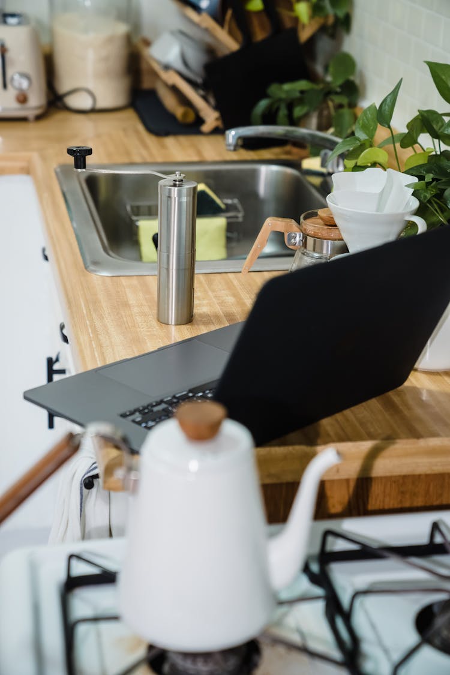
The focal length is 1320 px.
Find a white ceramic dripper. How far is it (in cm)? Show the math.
Position in the image: (373, 224)
Edge pixels: (337, 226), (425, 222)
Size in pixels = sqrt((425 - 337)**2 + (226 - 222)**2) = 88 px
Physical size ~ 10.9 cm
Depth = focal length * physical size / size in pixels = 1320 * 10.9 / 88 = 163.5 cm
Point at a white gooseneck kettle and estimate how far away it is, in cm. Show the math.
Position in the image: (206, 535)
Edge pixels: (192, 651), (222, 408)
Size in pixels = sqrt((222 - 192)**2 + (651 - 408)**2) = 245 px
Physical size ~ 22.6 cm
Depth = focal length * physical size / size in pixels = 1320 * 22.6 / 245 = 121.8 cm
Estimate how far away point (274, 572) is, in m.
1.256
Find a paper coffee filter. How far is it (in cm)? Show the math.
Position in the image: (372, 190)
Edge pixels: (333, 189), (412, 191)
Size in pixels = sqrt((412 - 333)**2 + (191 - 189)**2) = 79 px
Physical size ~ 10.3 cm
Depth = focal length * physical size / size in pixels = 1320 * 10.3 / 79 = 172.1 cm
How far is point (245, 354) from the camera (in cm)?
137.2
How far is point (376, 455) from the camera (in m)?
1.535
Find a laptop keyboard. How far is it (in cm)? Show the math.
Position in the image: (167, 405)
Edge pixels: (129, 420), (216, 384)
Size in pixels = sqrt((216 - 129)**2 + (420 - 384)**2) = 94 px
Physical size ~ 11.4 cm
Depth = focal length * physical size / size in pixels = 1320 * 11.4 / 94 = 160.1 cm
